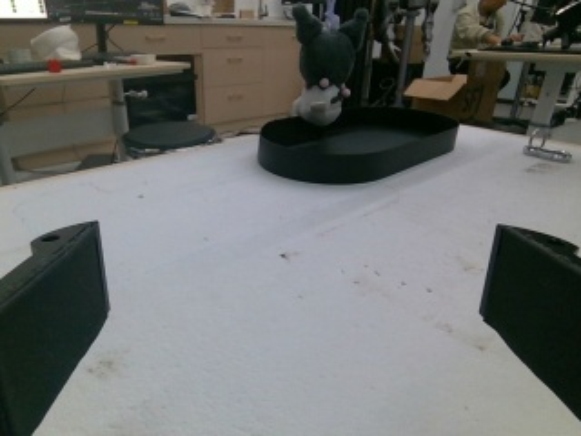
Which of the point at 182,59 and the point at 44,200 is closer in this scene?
the point at 44,200

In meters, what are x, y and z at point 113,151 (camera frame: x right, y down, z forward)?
(-1.095, -0.410, 2.339)

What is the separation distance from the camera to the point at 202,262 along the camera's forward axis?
247mm

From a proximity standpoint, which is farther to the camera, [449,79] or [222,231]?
[449,79]

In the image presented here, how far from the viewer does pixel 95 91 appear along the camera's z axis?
6.713ft

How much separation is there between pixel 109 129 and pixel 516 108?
3.11m

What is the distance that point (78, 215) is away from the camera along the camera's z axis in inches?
11.83

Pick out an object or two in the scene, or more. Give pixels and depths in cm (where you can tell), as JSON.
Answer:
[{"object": "dark grey plush toy", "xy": [320, 62], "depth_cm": 46.7}, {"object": "black oval tray", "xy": [403, 144]}, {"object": "small metal ring", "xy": [547, 151]}]

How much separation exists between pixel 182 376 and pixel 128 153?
1226 millimetres

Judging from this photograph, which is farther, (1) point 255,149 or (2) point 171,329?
(1) point 255,149

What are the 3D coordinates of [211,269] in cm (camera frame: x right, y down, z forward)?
(-4.9, 3.2, 24.1)

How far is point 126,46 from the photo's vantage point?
7.521ft

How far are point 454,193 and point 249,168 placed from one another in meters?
0.20

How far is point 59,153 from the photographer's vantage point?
7.406ft

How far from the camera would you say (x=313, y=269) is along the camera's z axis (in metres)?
0.25

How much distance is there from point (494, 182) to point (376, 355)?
0.955 feet

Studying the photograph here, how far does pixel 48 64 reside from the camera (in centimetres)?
124.8

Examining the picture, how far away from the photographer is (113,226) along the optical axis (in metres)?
0.29
